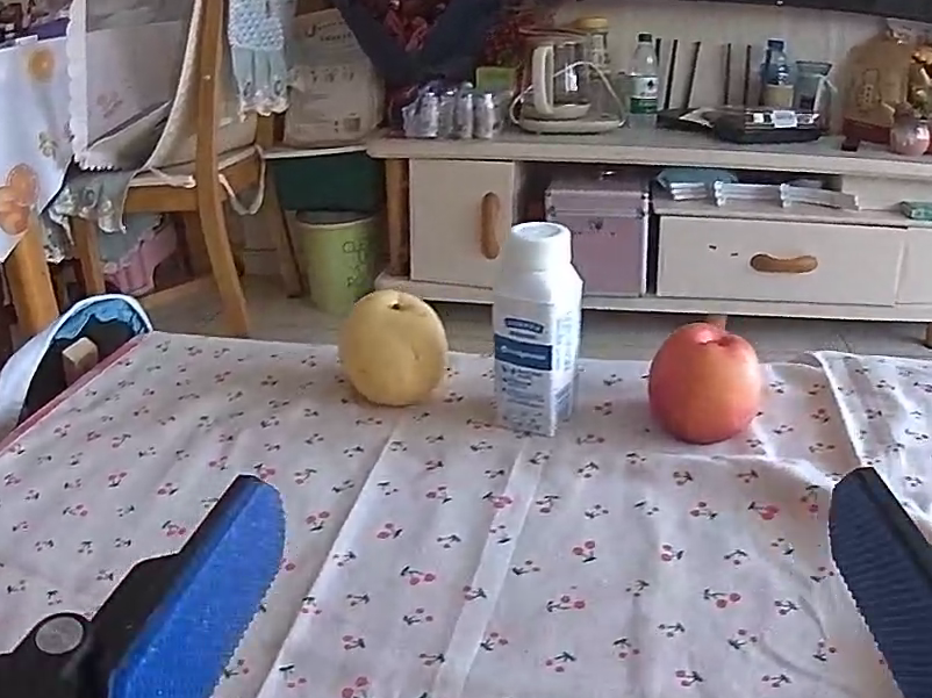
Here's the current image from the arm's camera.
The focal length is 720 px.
For grasp planning: is the width of the red apple more than 100 millimeters? no
Horizontal direction for moving the white cabinet at x=745, y=238 to the yellow pear? (left/right) left
The yellow pear doesn't move, so does the white cabinet at x=745, y=238 have to travel farther from the camera or closer to the camera to get to it? closer
If the robot picked up the white bottle and carried it to the white cabinet at x=745, y=238, would that object end up farther from the camera or closer to it than where it started? farther
What horizontal direction, left or right, takes the yellow pear to the white bottle in this picture? right
Does the yellow pear have a width below 42 millimeters? no
